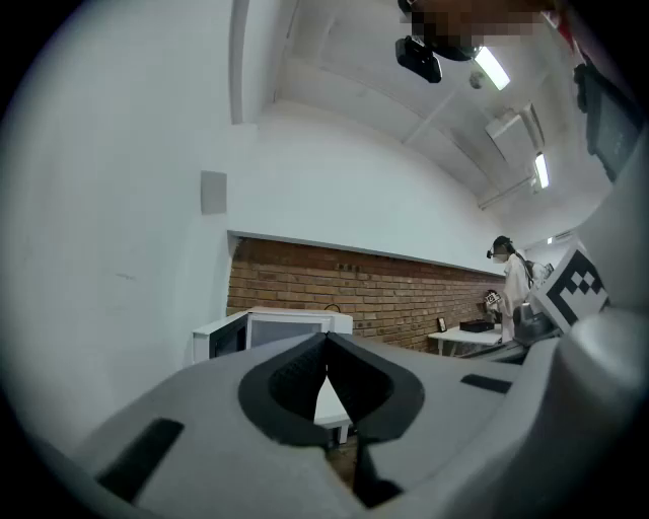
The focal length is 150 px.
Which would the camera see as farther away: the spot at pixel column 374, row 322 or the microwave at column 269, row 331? the spot at pixel column 374, row 322
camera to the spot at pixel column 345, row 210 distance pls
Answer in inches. approx. 40.4 inches
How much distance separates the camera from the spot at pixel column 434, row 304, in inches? approx. 49.8 inches
